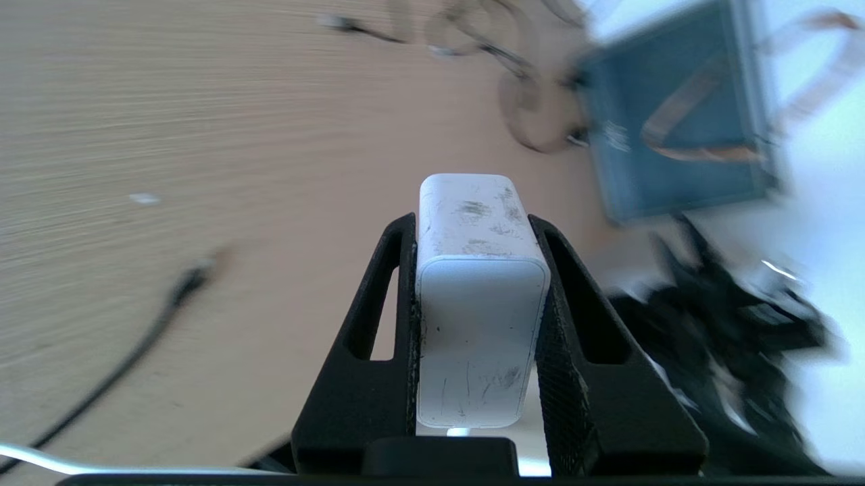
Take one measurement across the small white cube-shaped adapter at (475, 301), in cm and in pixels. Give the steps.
Actual size ≈ 2.9 cm
Endpoints: (419, 301), (545, 301)
Size in pixels = 545 - 419 = 126 px
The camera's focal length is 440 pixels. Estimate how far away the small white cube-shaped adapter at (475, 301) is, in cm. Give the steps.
Distance from the camera = focal length × actual size / size in pixels = 440 × 2.9 / 126 = 10.1 cm
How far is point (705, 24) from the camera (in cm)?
65.1
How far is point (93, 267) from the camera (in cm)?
31.2
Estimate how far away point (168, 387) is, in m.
0.335
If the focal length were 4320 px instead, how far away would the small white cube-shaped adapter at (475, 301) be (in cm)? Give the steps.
Distance from the camera = focal length × actual size / size in pixels = 4320 × 2.9 / 126 = 99.4 cm
